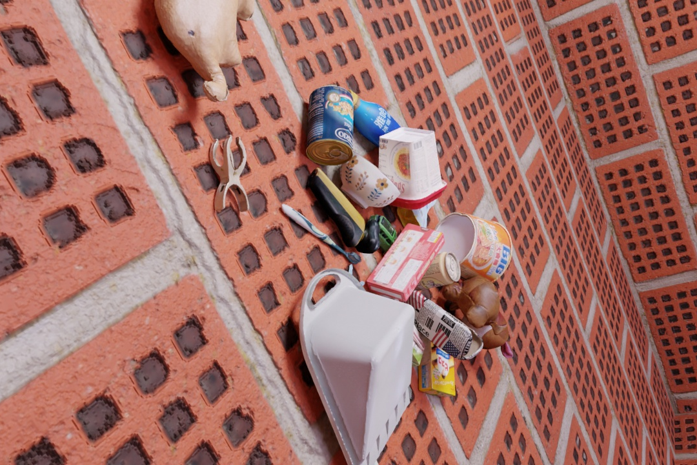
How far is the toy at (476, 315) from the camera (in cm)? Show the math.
Edge pixels: (484, 277), (506, 357)
Physical size ≈ 17.3 cm
Size in the image = √((506 − 484)² + (357 − 277)²) = 83 px
Focal length ≈ 590 px
Distance = focal length × physical size ÷ size in the image = 590 × 17.3 ÷ 83 = 123.0 cm
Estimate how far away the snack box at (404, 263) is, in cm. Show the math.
Edge pixels: (429, 229), (383, 296)
Physical size ≈ 14.2 cm
Size in the image = √((429 − 383)² + (296 − 229)²) = 81 px
Distance = focal length × physical size ÷ size in the image = 590 × 14.2 ÷ 81 = 103.4 cm
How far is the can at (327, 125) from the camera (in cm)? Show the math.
Edge pixels: (331, 85), (329, 165)
Physical size ≈ 13.2 cm
Size in the image = √((331 − 329)² + (165 − 85)²) = 80 px
Distance = focal length × physical size ÷ size in the image = 590 × 13.2 ÷ 80 = 97.3 cm
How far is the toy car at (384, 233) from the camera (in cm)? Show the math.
Edge pixels: (371, 215), (387, 250)
Physical size ≈ 6.9 cm
Size in the image = √((387 − 371)² + (250 − 215)²) = 38 px
Distance = focal length × physical size ÷ size in the image = 590 × 6.9 ÷ 38 = 107.1 cm
